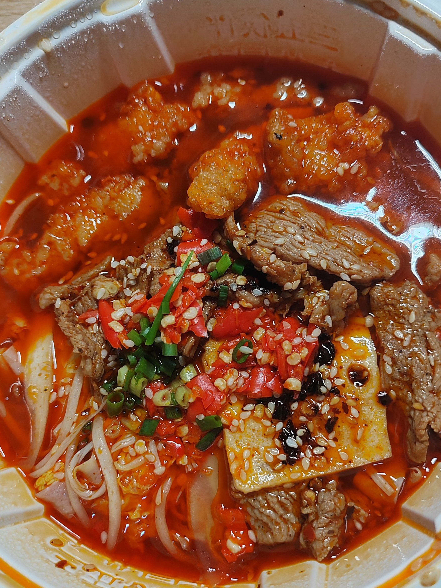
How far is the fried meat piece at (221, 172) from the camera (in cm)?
17.9
